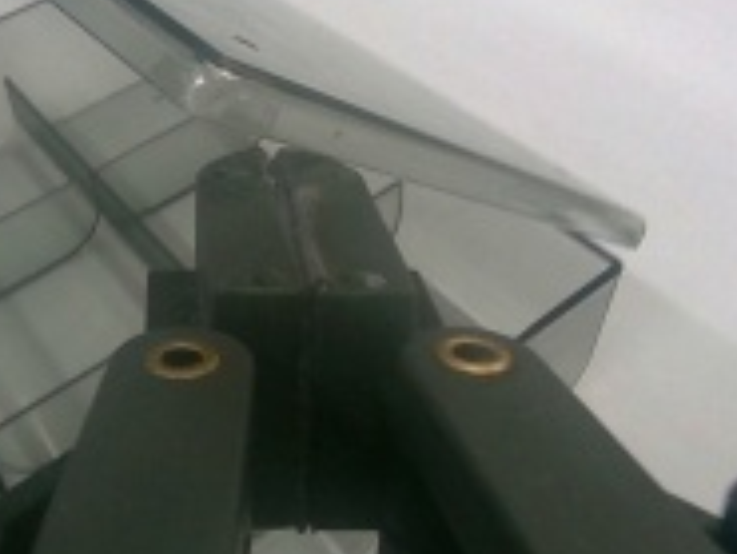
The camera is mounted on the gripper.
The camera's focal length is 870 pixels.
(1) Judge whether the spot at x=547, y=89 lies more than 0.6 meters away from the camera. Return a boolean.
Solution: false
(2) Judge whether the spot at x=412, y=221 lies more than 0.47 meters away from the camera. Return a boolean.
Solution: false
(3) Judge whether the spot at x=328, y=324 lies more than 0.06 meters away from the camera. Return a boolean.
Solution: true
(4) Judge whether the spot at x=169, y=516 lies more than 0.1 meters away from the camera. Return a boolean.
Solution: false
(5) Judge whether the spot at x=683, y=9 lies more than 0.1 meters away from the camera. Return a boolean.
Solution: true
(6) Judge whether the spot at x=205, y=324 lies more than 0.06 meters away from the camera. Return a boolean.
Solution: true
